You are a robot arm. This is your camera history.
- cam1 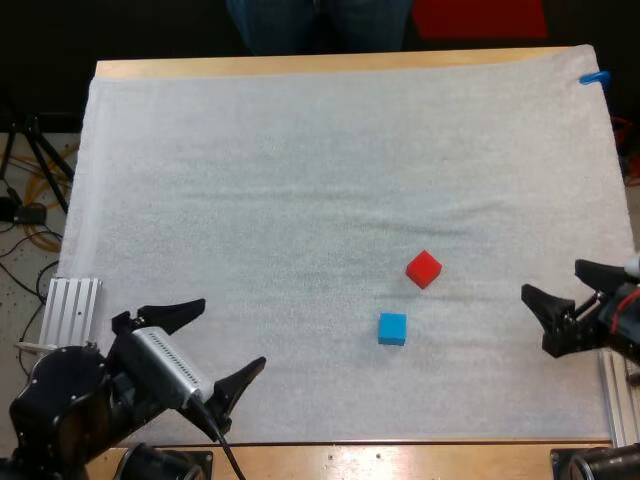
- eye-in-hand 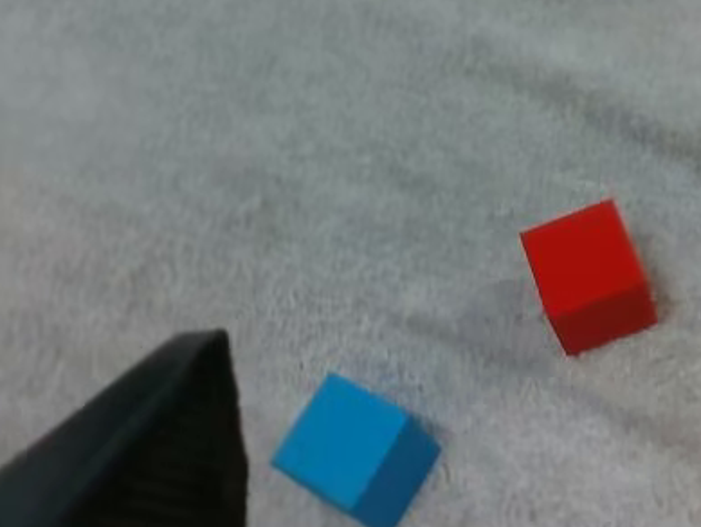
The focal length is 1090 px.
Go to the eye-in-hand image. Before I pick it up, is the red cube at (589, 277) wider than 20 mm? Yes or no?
Yes
